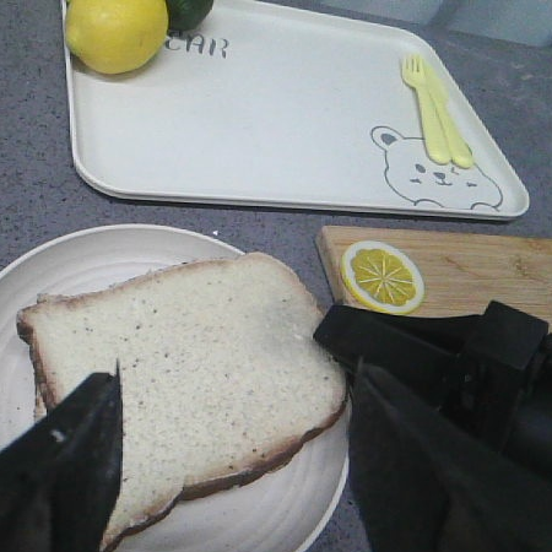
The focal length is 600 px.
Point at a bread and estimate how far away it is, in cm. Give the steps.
Pixel: (228, 383)
Edges: (145, 276), (233, 485)
Apparent span = √((233 − 145)² + (485 − 276)²) = 227 px
Real span ≈ 11.3 cm
Distance from the camera = focal length × real span / apparent span = 600 × 11.3 / 227 = 29.9 cm
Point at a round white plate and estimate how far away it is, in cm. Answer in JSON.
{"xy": [237, 536], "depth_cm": 28.2}
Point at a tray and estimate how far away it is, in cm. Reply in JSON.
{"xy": [275, 107], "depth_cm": 49.9}
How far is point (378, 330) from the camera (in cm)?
26.4
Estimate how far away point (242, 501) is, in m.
0.29
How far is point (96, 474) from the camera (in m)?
0.10
